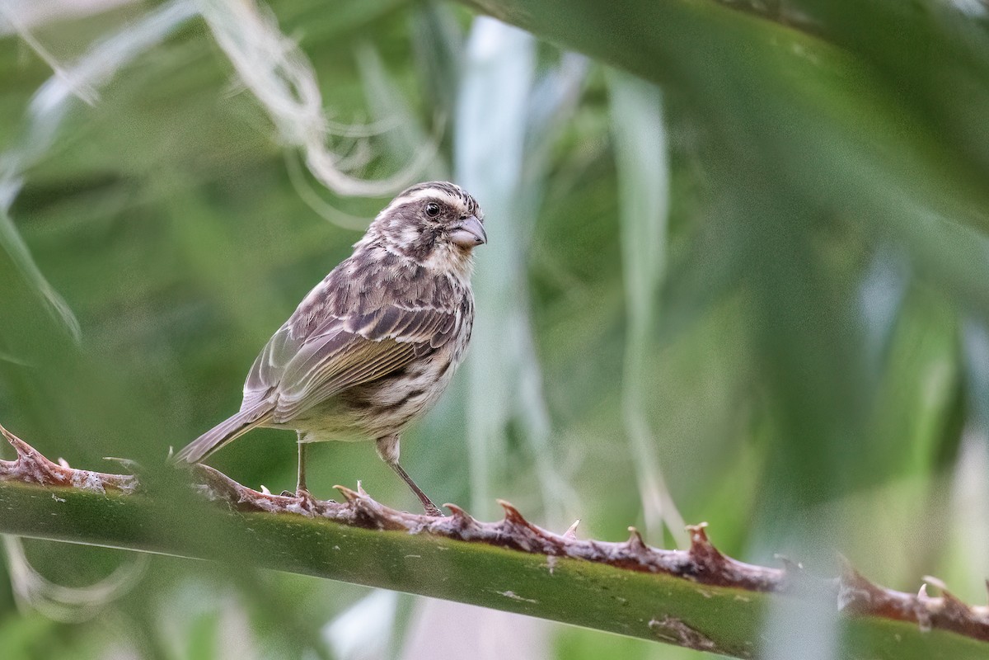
Am I right that the bird @ column 371, row 336 is wider than 3.2 centimetres?
yes

Need depth of the bird @ column 371, row 336 from the camera.
49.7 centimetres

